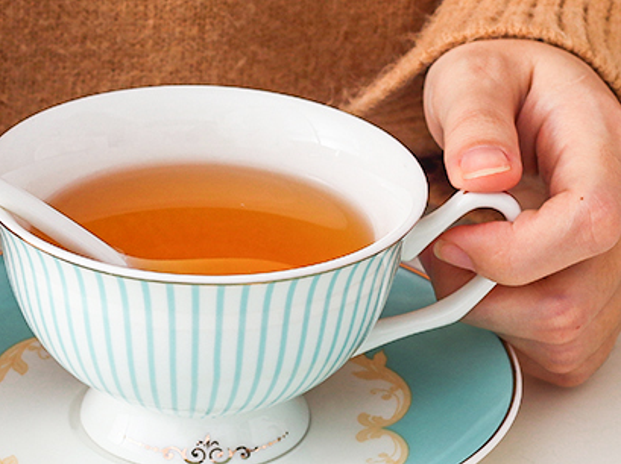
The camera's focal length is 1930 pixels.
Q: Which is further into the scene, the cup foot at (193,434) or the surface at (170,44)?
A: That would be the surface at (170,44).
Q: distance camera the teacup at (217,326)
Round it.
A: About 42 cm from the camera.
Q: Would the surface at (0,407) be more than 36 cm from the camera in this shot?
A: Yes.
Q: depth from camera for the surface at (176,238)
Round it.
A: Maybe 47 cm.
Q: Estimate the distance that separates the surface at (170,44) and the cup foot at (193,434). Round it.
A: It's about 21 cm.
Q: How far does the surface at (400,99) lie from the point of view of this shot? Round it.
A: 55 cm or so.
